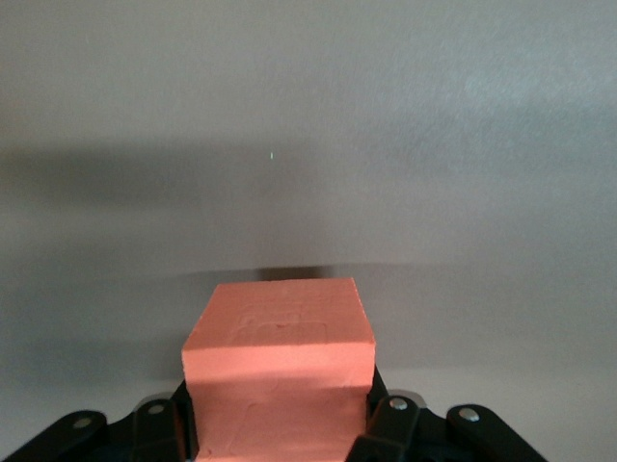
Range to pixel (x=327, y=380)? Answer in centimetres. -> ~11.7 centimetres
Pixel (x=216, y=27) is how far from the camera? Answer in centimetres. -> ~17.1 centimetres
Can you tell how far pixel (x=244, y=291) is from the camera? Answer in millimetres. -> ~160 millimetres
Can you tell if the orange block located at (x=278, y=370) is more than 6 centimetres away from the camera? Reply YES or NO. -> YES
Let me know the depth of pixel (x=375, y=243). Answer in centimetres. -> ~19.5 centimetres
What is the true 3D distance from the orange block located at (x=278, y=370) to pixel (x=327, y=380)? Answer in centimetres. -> ~1.6 centimetres
